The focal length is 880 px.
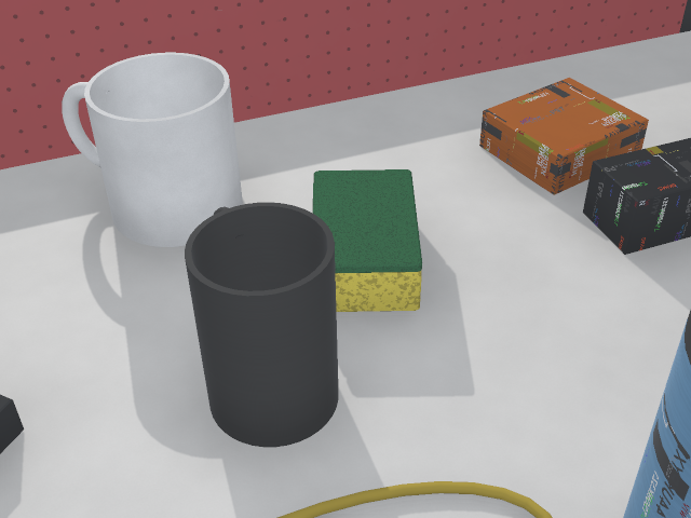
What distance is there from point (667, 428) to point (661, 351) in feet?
0.671

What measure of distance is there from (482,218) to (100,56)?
0.572 m

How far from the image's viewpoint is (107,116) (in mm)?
492

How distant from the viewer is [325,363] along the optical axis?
0.407m

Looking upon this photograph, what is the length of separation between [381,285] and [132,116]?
209 millimetres

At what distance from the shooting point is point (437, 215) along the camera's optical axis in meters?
0.565

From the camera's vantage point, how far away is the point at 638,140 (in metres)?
0.603

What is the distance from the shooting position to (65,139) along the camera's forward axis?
1.007 meters

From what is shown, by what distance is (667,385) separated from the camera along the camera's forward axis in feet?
0.921

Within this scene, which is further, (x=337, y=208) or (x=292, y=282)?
(x=337, y=208)

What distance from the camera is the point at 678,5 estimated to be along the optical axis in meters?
1.218

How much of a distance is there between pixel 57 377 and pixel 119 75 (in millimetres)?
196

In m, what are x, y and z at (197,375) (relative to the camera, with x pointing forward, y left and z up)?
(0.460, 0.078, -0.061)

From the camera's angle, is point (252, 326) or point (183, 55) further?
point (183, 55)

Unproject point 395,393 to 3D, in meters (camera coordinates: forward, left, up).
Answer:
(0.448, -0.026, -0.069)

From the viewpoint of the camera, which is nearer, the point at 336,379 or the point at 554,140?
the point at 336,379

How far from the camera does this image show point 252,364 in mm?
387

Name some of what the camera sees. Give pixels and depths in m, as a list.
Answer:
- mug (266, 331): 0.374 m
- box (560, 133): 0.584 m
- sponge (371, 237): 0.490 m
